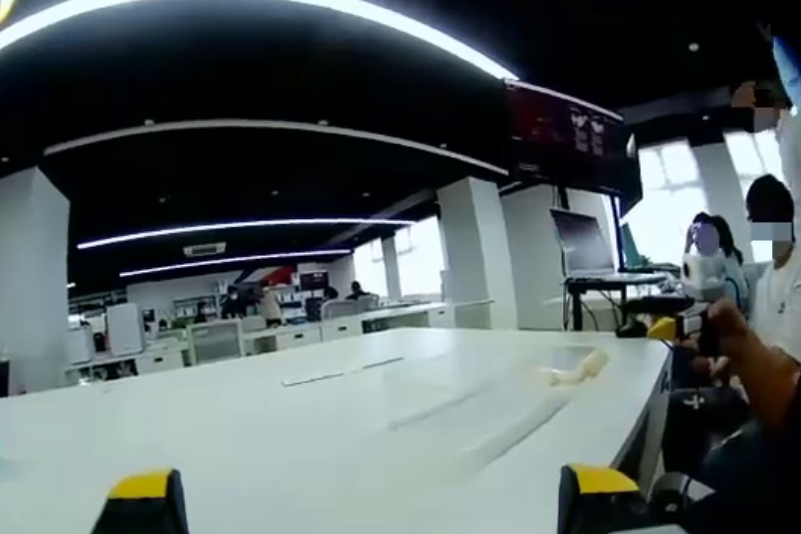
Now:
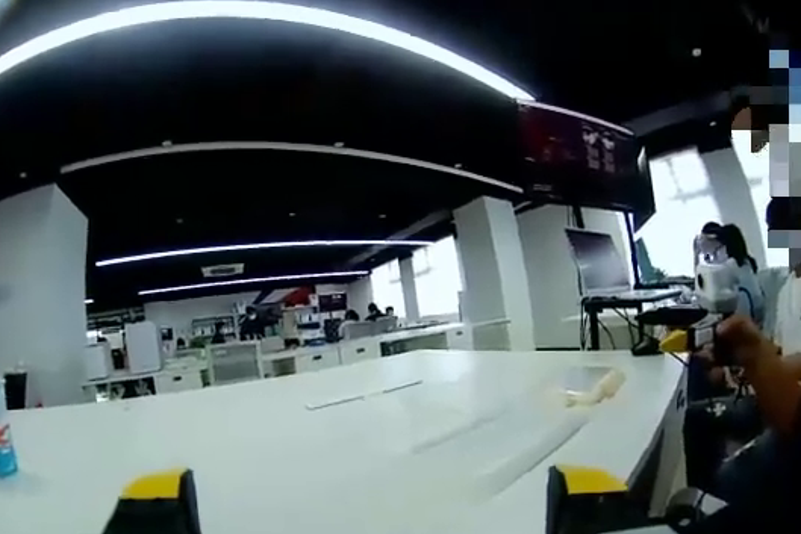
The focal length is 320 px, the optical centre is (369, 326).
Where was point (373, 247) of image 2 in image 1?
[356, 226]
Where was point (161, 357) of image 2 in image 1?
[142, 339]
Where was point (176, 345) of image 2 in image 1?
[158, 327]
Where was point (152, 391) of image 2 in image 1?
[134, 372]
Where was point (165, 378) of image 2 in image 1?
[147, 360]
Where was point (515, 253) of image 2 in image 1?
[499, 234]
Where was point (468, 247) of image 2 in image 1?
[452, 227]
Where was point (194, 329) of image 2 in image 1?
[176, 309]
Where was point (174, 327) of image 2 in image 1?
[156, 308]
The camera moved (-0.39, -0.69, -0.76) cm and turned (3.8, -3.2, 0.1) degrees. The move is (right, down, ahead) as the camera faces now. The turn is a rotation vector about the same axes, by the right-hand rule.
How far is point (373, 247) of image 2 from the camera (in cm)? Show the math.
Match in image 1: (356, 226)
Lens distortion: small
Corrected for the turn = (356, 226) rotated by (-3.8, 3.2, -0.1) degrees = (374, 249)
Parallax in y = 249 - 247 = 2 px, too small to triangulate
Depth by eye ≈ 557.3 cm
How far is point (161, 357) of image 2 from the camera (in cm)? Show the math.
Match in image 1: (142, 339)
Lens distortion: too large to triangulate
Depth by eye ≈ 217.2 cm
